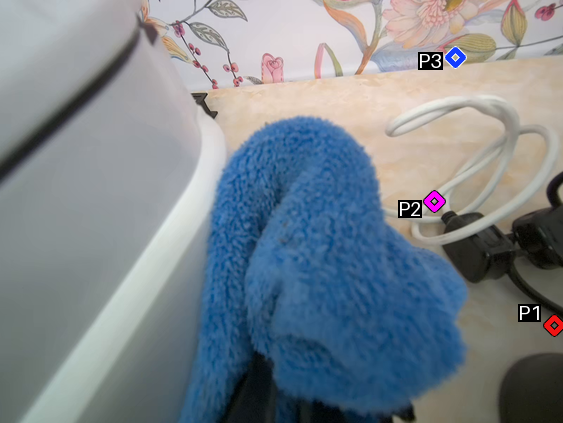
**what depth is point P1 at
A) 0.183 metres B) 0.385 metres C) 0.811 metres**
A

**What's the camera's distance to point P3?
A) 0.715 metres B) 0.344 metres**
B

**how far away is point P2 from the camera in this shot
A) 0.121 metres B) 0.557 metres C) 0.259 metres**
C

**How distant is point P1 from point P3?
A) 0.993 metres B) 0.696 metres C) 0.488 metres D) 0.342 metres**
D

